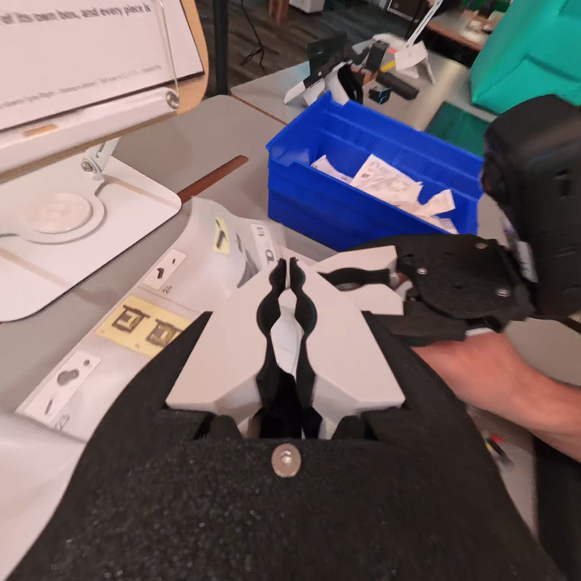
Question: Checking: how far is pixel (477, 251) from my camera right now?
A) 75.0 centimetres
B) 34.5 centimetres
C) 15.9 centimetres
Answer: C

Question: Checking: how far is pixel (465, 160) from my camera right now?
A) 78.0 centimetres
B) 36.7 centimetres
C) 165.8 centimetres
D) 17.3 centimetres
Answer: B

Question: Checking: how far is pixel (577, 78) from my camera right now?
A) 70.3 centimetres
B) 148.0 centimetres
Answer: A

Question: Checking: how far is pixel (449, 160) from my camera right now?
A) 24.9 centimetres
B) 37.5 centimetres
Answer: B

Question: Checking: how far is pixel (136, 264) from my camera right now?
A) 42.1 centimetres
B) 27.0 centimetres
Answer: B

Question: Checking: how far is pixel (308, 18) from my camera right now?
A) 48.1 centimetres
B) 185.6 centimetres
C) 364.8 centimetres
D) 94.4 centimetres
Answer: C

